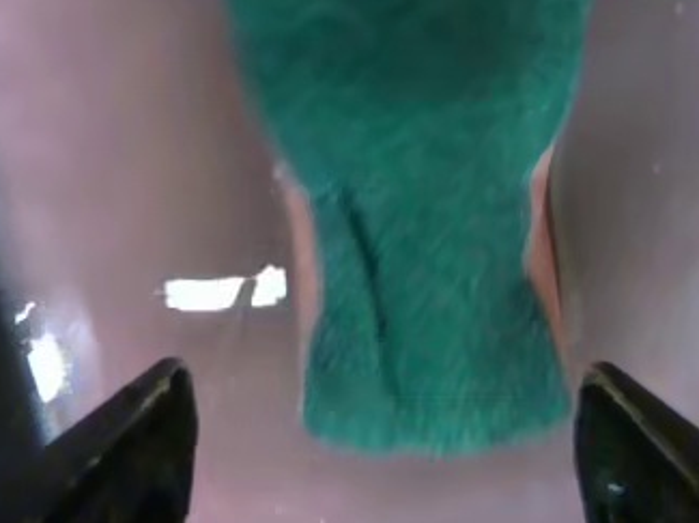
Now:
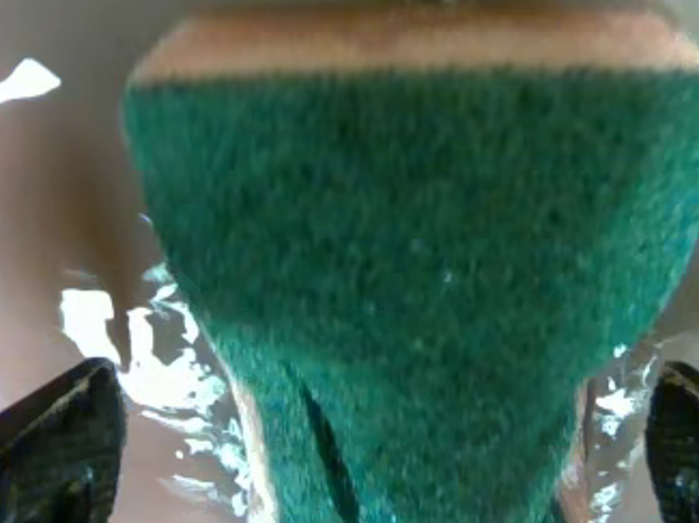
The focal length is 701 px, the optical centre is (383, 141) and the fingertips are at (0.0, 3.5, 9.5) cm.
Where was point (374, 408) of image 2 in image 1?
[388, 185]
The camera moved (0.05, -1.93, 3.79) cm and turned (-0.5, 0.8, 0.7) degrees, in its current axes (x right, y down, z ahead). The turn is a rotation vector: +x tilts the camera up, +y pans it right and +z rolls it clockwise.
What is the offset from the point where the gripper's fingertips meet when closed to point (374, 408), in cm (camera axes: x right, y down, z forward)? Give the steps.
In image 1: (388, 185)
Lens distortion: small
Without the rotation = (388, 185) rotated by (0.5, -0.8, -0.7) degrees = (379, 179)
Parallax in y = 179 - 408 = -229 px
Pixels from centre = 179 - 141 = 38 px
Depth = (focal length × move down - pixels from centre × move ahead) / parallax = (701 × (-1.93) - 38 × 3.79) / (-229) = (-1352.93 - 144.02) / (-229) = -1496.95 / (-229) = 6.5 cm
Right of the camera = (x - centre x) × depth / focal length = (374 - 383) × 6.5 / 701 = -0.1 cm
Down from the camera = (y - centre y) × depth / focal length = (408 - 141) × 6.5 / 701 = 2.5 cm
Offset = (right, down, depth) - fingertips = (-0.1, 2.5, 6.5) - (0.0, 3.5, 9.5) = (-0.1, -1.0, -3.0) cm
Between the fingers? no
